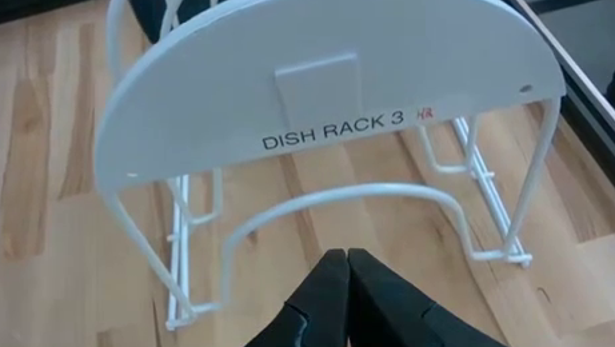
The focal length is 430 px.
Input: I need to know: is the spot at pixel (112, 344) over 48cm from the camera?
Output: Nope
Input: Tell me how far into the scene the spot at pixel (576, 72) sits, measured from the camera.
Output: ~36.3cm
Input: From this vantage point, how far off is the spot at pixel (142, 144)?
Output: ~15.1cm
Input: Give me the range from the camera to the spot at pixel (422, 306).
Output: ~7.4cm
